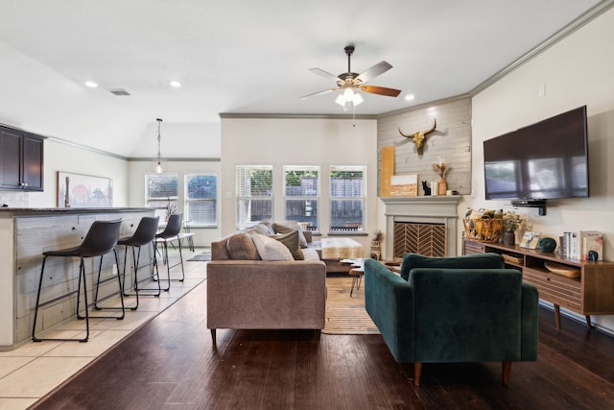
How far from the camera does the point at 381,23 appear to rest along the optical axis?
2.86m

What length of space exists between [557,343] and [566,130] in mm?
1959

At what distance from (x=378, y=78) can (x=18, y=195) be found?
6213 millimetres

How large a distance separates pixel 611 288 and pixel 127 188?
9221mm

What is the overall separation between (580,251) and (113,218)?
489 centimetres

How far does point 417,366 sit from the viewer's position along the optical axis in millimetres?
1802

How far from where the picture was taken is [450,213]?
4809mm

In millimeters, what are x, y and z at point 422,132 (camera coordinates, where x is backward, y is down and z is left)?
(-5043, -1303, -2093)

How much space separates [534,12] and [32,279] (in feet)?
17.0

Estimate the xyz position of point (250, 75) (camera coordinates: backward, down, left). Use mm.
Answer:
(-4008, -1864, 808)

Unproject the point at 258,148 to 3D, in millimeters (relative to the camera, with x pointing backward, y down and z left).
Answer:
(-5617, -1141, 977)

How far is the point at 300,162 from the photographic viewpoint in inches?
223

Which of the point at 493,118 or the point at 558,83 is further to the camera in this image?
the point at 493,118

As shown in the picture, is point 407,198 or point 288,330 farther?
point 407,198

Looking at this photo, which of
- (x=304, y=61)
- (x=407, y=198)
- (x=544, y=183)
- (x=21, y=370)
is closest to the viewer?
(x=21, y=370)

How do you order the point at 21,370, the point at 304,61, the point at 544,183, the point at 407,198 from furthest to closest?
the point at 407,198, the point at 304,61, the point at 544,183, the point at 21,370

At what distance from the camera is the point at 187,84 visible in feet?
14.3

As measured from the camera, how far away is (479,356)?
175cm

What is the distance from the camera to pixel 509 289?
171cm

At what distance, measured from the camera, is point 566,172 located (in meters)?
2.71

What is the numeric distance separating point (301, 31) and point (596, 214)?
3430mm

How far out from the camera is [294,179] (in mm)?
5758

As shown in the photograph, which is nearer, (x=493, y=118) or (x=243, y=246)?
(x=243, y=246)
